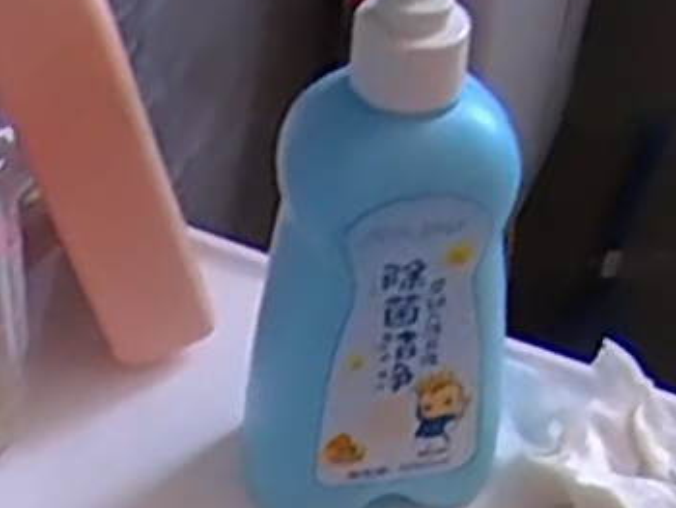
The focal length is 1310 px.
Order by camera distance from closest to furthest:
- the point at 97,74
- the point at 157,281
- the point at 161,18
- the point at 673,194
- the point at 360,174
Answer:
the point at 360,174
the point at 97,74
the point at 157,281
the point at 161,18
the point at 673,194

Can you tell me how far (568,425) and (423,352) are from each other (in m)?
0.082

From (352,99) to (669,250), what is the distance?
3.768ft

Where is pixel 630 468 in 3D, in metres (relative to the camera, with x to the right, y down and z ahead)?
(0.101, 0.074, 0.447)

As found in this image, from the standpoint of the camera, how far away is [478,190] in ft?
1.184

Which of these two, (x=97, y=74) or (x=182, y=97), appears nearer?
(x=97, y=74)

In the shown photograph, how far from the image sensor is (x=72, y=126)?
1.332ft

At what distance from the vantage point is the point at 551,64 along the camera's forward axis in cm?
106.5

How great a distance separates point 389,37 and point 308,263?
71 mm

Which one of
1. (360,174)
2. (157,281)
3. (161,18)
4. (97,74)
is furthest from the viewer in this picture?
(161,18)

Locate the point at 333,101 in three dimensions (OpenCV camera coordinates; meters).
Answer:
(-0.001, -0.041, 0.356)

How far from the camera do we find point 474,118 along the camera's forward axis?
36.0 cm

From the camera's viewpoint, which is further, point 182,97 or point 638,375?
point 182,97

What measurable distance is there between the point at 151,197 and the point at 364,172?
101mm

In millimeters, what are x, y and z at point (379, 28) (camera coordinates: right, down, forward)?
(11, -58, 342)

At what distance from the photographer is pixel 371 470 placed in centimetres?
41.6

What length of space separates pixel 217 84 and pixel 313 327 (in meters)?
0.295

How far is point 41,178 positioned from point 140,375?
0.097m

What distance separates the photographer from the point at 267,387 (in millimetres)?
422

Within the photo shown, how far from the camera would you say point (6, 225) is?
39.4 centimetres

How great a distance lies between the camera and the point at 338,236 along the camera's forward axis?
0.360 metres

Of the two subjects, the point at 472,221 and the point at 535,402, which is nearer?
the point at 472,221

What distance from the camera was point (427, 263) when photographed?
1.201 feet
